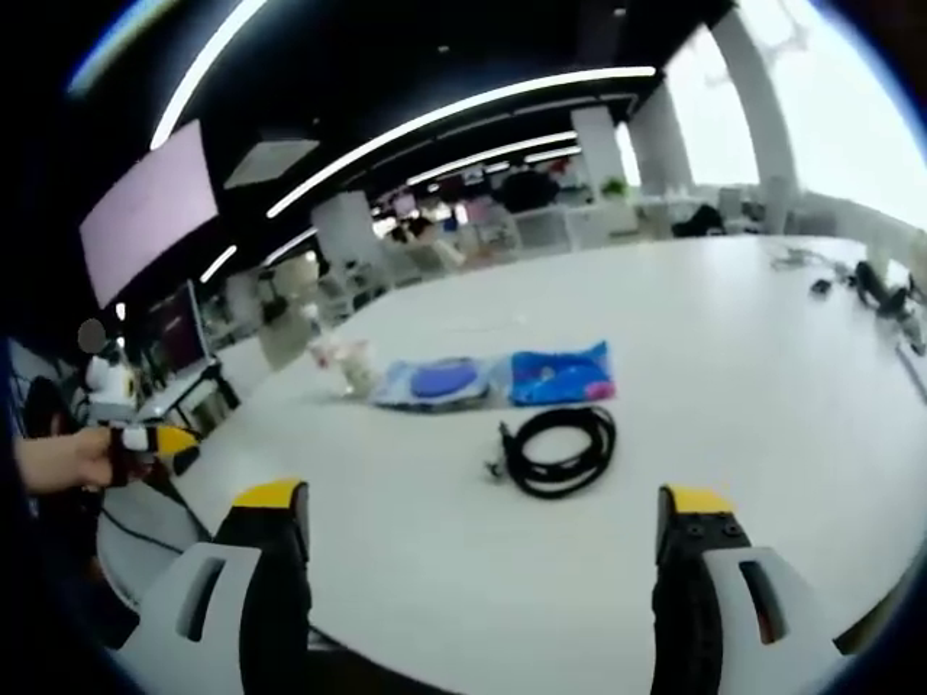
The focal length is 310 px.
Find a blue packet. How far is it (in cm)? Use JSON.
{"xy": [545, 377], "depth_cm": 38.3}
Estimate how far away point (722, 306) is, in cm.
41.6
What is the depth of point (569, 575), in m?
0.168
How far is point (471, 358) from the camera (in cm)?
50.5
